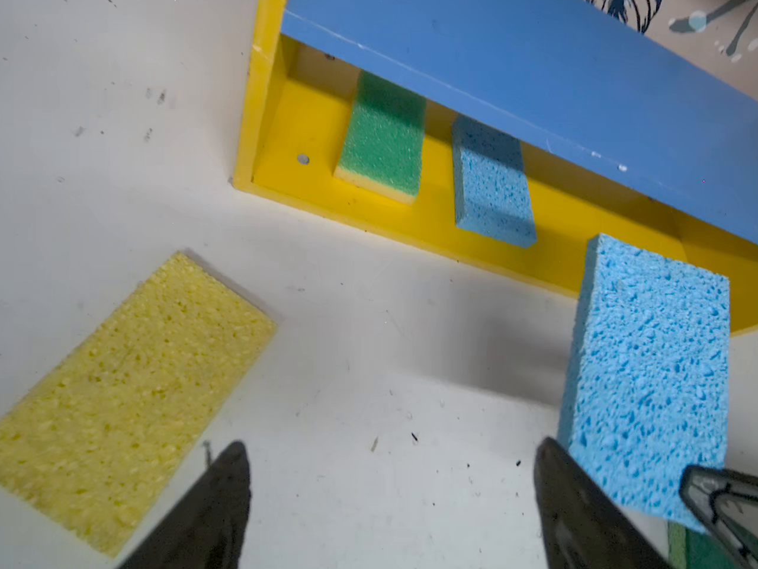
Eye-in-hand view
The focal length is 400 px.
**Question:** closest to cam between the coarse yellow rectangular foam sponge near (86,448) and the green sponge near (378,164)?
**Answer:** the coarse yellow rectangular foam sponge

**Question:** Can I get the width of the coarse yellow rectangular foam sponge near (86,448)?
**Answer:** 7.3cm

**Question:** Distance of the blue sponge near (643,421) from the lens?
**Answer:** 19.4cm

